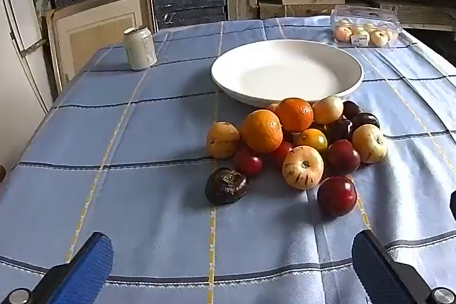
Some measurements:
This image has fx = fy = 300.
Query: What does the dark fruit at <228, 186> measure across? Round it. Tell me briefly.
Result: 4 centimetres
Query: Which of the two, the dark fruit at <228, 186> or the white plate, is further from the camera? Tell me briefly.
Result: Looks like the white plate.
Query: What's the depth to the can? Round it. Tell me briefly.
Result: Depth: 58 centimetres.
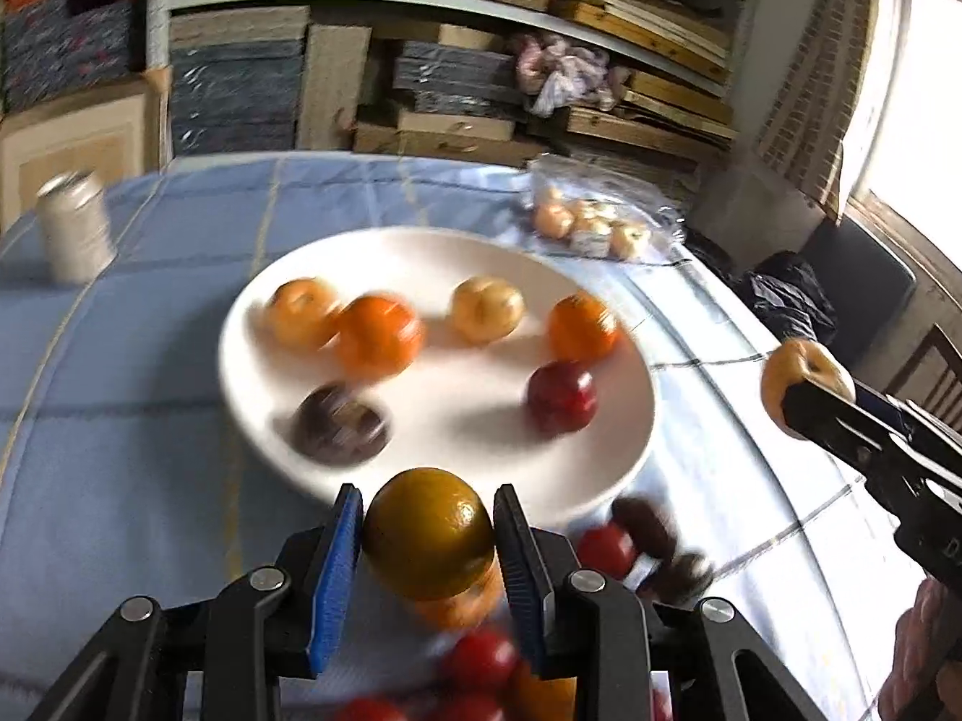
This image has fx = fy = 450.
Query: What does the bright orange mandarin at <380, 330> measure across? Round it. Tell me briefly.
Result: 5 centimetres
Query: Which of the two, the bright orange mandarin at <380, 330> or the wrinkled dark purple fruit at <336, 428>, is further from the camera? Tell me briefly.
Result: Looks like the bright orange mandarin.
